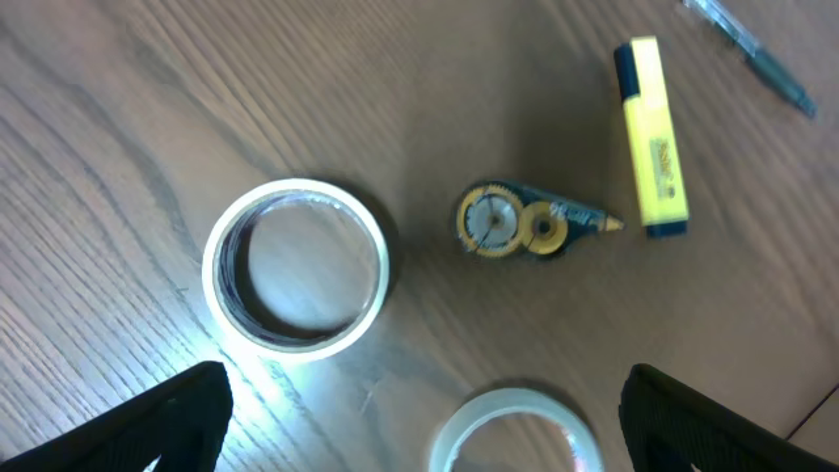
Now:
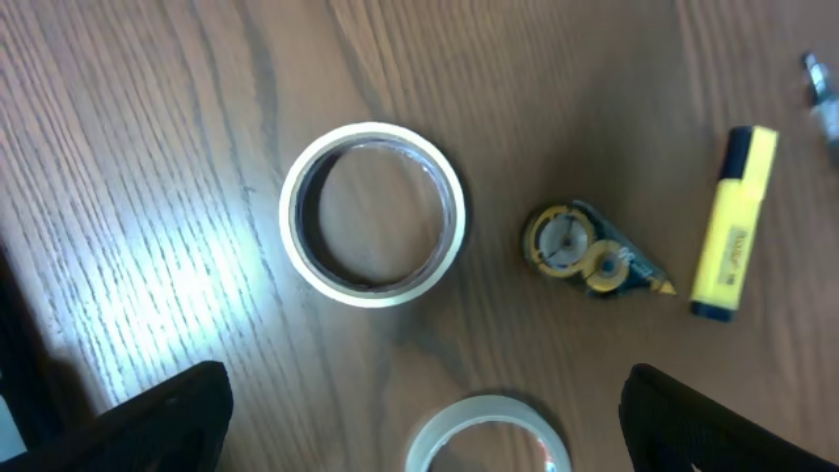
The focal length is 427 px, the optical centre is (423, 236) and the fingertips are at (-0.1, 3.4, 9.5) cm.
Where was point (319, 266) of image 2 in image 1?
[269, 336]
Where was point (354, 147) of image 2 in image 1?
[263, 213]
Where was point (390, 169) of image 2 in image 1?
[304, 220]
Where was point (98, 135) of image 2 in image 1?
[25, 295]
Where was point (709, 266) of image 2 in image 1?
[646, 186]
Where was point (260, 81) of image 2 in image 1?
[155, 189]
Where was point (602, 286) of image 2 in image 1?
[547, 248]
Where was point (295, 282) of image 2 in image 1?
[257, 359]
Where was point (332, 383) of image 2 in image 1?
[327, 439]
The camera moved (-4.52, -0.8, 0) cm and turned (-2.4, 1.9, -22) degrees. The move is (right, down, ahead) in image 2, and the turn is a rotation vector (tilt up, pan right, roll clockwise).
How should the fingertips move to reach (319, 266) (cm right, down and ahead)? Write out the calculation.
Same point in image 1: (269, 336)
Lens distortion: small
With the camera's turn undone = (269, 336) rotated by (2.4, -1.9, 22) degrees = (231, 251)
Parallax in x = 231 - 319 = -88 px
Pixels from centre = 231 - 423 = -192 px
Depth = (focal length * move right - pixels from centre * move ahead) / parallax = (427 * (-4.52) - (-192) * 0) / (-88) = (-1930.04 - 0) / (-88) = -1930.04 / (-88) = 21.9 cm
Right of the camera = (x - centre x) * depth / focal length = (319 - 423) * 21.9 / 427 = -5.3 cm
Down from the camera = (y - centre y) * depth / focal length = (266 - 236) * 21.9 / 427 = 1.5 cm
Offset = (right, down, depth) - fingertips = (-5.3, 1.5, 21.9) - (-0.1, 3.4, 9.5) = (-5.2, -1.9, 12.4) cm
If I closed now, would that point be between the fingertips? no
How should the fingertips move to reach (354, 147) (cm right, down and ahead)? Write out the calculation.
Same point in image 1: (263, 213)
Lens distortion: small
With the camera's turn undone = (263, 213) rotated by (2.4, -1.9, 22) degrees = (270, 133)
Parallax in x = 270 - 354 = -84 px
Pixels from centre = 270 - 423 = -153 px
Depth = (focal length * move right - pixels from centre * move ahead) / parallax = (427 * (-4.52) - (-153) * 0) / (-84) = (-1930.04 - 0) / (-84) = -1930.04 / (-84) = 23.0 cm
Right of the camera = (x - centre x) * depth / focal length = (354 - 423) * 23.0 / 427 = -3.7 cm
Down from the camera = (y - centre y) * depth / focal length = (147 - 236) * 23.0 / 427 = -4.8 cm
Offset = (right, down, depth) - fingertips = (-3.7, -4.8, 23.0) - (-0.1, 3.4, 9.5) = (-3.6, -8.2, 13.5) cm
If I closed now, would that point be between the fingertips? no
